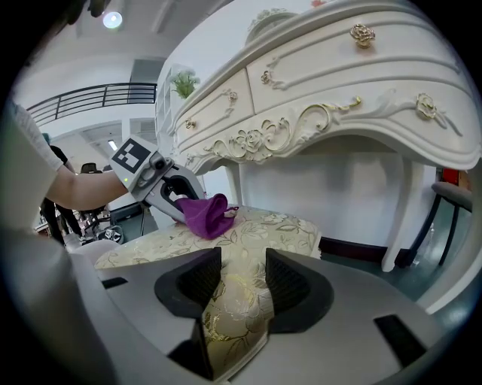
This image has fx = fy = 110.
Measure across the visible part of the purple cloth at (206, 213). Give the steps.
True size ≈ 6.8 cm
Edges: (186, 223), (227, 204)
Apparent size = sqrt((227 - 186)^2 + (223 - 204)^2) = 45 px
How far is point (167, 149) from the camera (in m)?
1.45
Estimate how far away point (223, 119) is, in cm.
23.7
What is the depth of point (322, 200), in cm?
48.9
